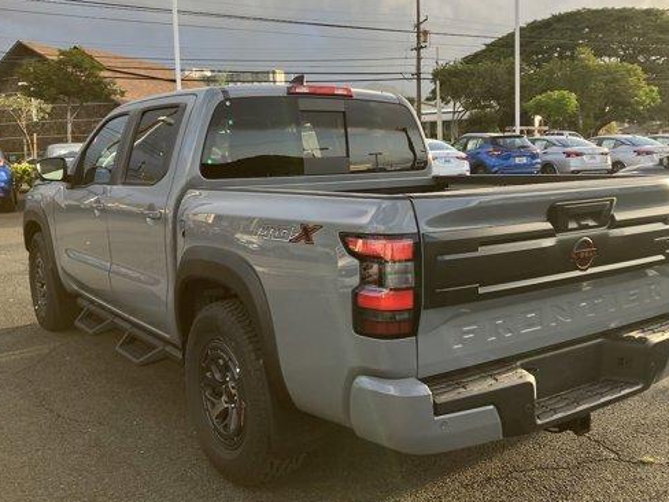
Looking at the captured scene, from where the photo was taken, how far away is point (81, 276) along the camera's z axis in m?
5.05

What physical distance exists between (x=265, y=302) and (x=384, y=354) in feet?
2.07

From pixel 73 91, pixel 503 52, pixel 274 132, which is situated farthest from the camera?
pixel 503 52

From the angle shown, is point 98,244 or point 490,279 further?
point 98,244

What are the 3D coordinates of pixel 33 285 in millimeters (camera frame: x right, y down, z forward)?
(-2638, 305, 6232)

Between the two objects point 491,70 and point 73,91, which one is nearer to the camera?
point 73,91

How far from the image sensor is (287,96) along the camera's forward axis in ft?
13.0

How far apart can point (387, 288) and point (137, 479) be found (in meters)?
1.76

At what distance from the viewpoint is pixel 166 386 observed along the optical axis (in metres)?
4.65

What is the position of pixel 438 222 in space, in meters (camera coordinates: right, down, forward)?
(0.36, -0.10, 2.46)

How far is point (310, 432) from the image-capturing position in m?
3.03

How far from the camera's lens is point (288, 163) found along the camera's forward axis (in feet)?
12.9

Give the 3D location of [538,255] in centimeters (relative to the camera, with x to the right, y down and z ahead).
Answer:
(79, 2, 271)

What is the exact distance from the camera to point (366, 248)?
2.45m

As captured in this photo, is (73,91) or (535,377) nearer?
(535,377)

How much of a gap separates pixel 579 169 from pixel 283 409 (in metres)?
20.1

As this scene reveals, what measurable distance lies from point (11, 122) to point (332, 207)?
44990 millimetres

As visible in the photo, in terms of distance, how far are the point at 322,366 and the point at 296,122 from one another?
1765 millimetres

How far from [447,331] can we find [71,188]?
348 centimetres

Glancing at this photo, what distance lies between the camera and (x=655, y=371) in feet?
10.0

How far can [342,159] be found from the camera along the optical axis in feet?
13.5

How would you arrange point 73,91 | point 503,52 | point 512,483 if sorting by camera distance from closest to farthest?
point 512,483, point 73,91, point 503,52

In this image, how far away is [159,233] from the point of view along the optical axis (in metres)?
3.78
